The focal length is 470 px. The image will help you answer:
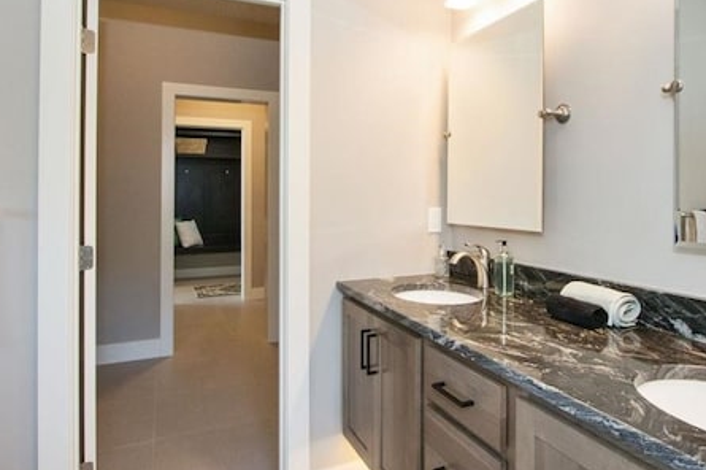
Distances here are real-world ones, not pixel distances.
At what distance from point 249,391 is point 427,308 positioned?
2.10m

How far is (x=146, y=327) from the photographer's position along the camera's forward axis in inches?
159

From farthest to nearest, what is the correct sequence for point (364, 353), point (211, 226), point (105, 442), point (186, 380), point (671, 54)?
1. point (211, 226)
2. point (186, 380)
3. point (105, 442)
4. point (364, 353)
5. point (671, 54)

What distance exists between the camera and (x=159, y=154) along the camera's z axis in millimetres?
3966

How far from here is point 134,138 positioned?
12.8 feet

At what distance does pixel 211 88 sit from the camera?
399cm

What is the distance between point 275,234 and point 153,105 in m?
1.41

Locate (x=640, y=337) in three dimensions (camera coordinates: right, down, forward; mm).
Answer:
(775, 276, 1209)

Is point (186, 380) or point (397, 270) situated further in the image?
point (186, 380)

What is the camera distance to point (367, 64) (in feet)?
6.79

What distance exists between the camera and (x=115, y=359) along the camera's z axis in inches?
156

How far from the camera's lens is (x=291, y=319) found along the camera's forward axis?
6.65 ft

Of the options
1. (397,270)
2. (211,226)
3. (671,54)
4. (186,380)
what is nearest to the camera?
(671,54)

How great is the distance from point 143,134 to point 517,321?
137 inches

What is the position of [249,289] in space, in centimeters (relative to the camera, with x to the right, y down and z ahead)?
(-129, 68, 629)

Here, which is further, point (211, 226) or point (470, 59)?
point (211, 226)

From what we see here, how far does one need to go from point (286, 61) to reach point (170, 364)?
111 inches

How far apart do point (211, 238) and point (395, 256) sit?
619 centimetres

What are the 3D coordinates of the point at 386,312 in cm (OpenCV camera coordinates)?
(12, 26, 164)

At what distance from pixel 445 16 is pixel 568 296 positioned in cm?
149

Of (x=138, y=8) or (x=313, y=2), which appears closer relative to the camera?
(x=313, y=2)

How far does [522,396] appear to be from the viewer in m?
1.02

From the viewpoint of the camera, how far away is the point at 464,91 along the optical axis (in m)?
2.08
